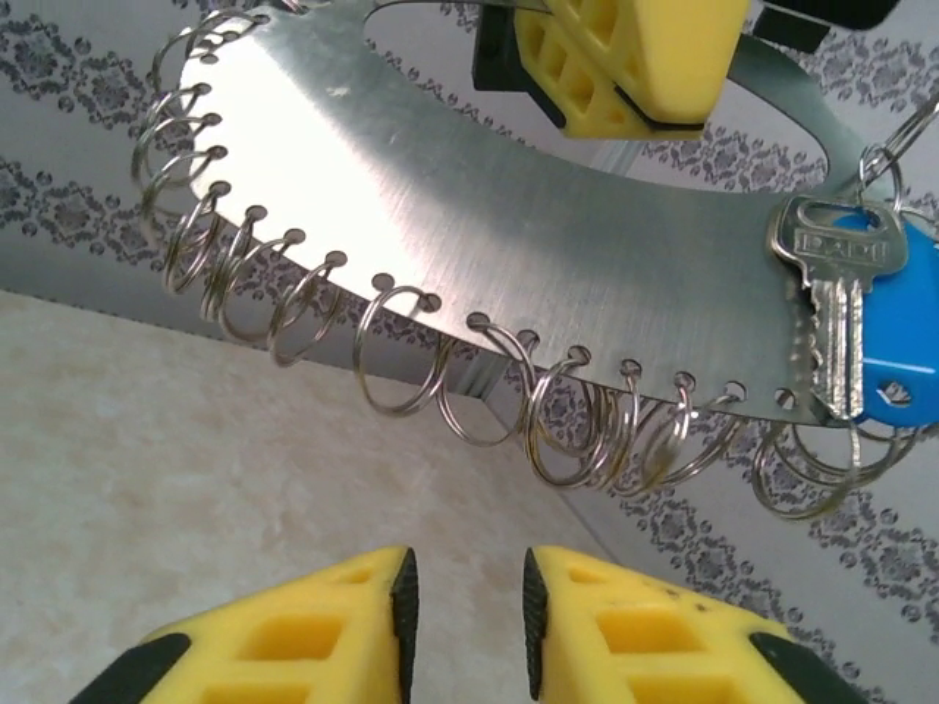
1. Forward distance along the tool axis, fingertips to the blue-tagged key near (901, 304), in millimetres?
~34 millimetres
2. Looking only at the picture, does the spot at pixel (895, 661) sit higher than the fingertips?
no
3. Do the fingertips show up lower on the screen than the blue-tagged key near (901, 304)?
yes
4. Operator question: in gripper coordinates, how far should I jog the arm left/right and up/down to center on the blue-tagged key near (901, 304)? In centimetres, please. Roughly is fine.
right by 8 centimetres; up by 3 centimetres
